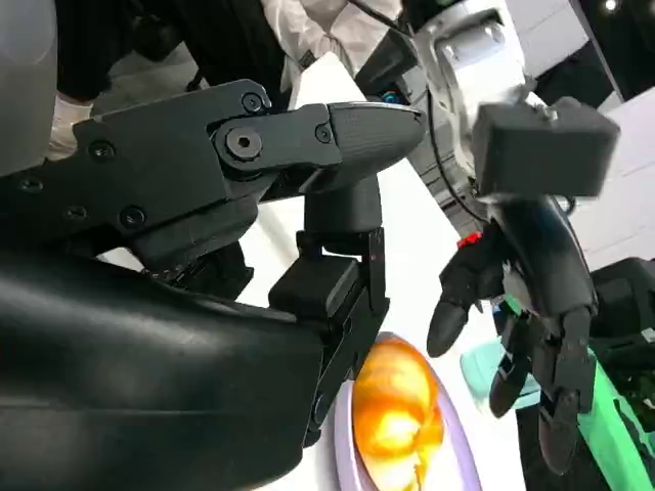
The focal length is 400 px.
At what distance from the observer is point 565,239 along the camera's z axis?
212 mm

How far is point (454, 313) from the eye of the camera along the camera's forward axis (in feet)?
0.80

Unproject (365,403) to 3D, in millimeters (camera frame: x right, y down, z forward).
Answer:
(24, 95, 246)

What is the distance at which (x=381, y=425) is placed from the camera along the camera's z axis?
242 millimetres

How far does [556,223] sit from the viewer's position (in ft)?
0.69

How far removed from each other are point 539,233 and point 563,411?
0.10 m

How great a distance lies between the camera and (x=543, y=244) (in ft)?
0.70

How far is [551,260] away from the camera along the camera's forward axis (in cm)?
21.3

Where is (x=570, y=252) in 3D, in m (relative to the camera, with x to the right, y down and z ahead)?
(0.129, 0.001, 0.212)

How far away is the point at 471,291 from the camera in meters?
0.24

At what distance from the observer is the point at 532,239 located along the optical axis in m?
0.21

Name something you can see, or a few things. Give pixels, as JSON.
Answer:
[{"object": "bread", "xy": [394, 414]}]
